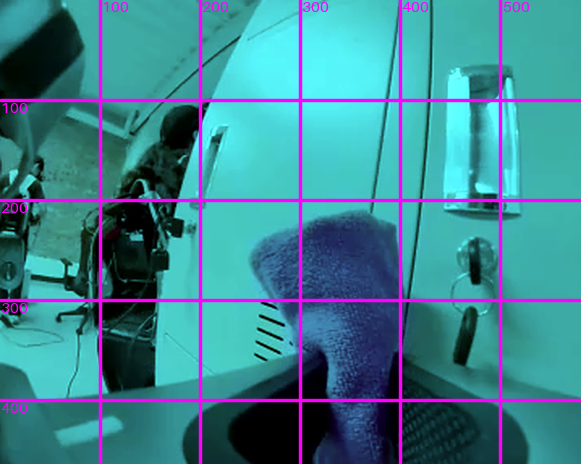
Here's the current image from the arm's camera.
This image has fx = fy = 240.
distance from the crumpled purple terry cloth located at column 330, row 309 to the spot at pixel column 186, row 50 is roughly 316 cm
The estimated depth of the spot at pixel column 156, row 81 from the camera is 291 cm.
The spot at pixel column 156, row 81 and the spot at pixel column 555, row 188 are 394 cm apart.
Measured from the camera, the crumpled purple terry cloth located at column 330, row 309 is 8 cm away.
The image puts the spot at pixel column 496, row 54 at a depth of 11 cm.
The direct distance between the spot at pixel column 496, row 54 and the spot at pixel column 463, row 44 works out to 3 cm.
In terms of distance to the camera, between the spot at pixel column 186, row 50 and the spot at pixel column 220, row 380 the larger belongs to the spot at pixel column 186, row 50.
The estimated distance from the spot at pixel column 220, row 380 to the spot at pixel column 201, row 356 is 21 cm.
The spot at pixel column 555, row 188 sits 8 cm from the camera.
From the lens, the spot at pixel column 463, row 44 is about 12 cm away.
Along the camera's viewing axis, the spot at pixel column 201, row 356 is 25 cm out.
